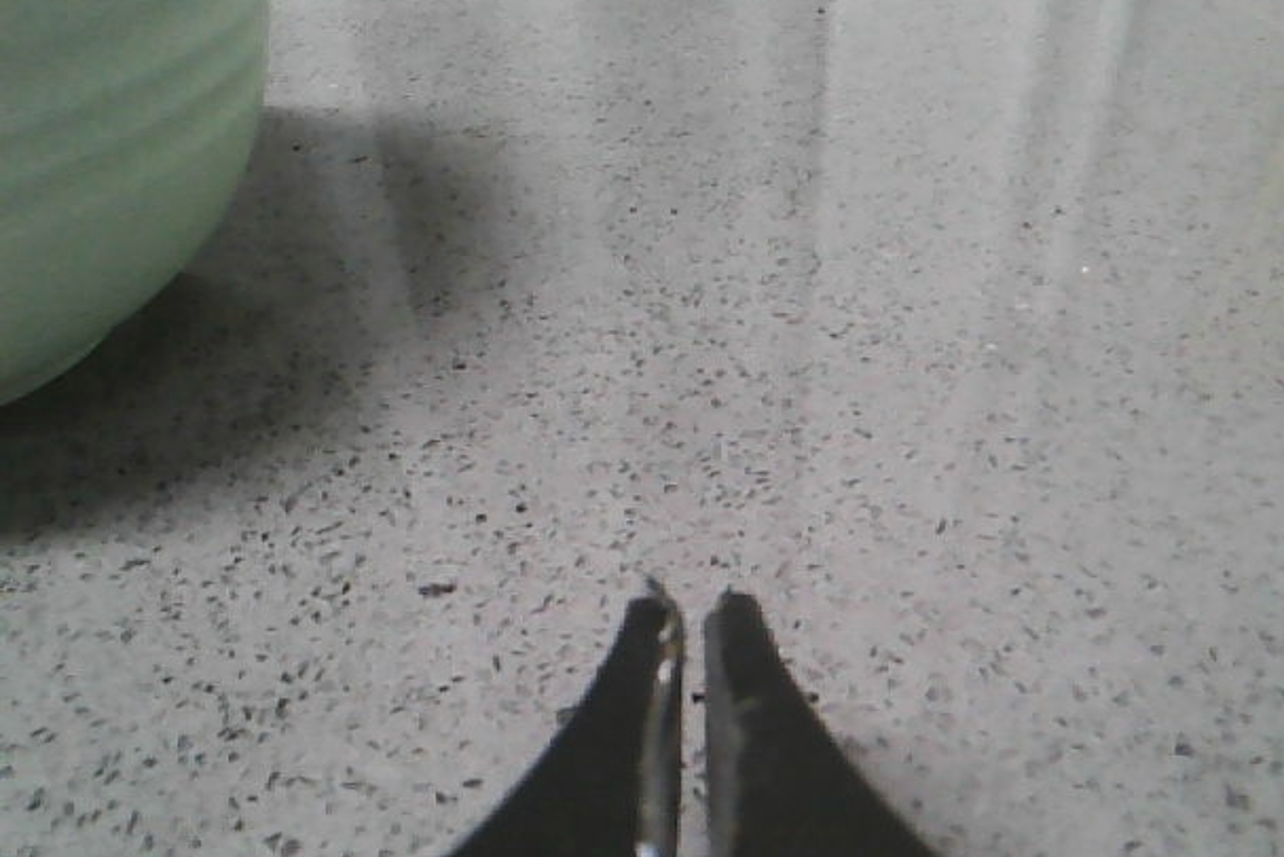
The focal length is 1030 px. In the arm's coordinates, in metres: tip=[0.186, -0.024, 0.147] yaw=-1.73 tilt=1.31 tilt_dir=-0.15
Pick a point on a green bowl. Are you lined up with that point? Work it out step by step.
Green bowl: pixel (134, 1)
Where the gripper would land, going straight down: (705, 851)
Error right in the picture ≈ -0.083 m
Error up in the picture ≈ 0.095 m
Picture right, in the arm's axes = (cos(yaw), sin(yaw)) = (cos(-1.73), sin(-1.73)) = (-0.159, -0.987)
Picture up, in the arm's axes = (-sin(yaw), cos(yaw)) = (0.987, -0.159)
Move = error right × picture right + error up × picture up = -0.083 × (-0.159, -0.987) + 0.095 × (0.987, -0.159) = (0.107, 0.067) m
New position = tip + move = (0.186, -0.024) + (0.107, 0.067) = (0.293, 0.043) m
Distance to move = √(0.107² + 0.067²) = 0.126 m
Lined up (within 0.02 m)? 0.126 ≥ 0.02, so no
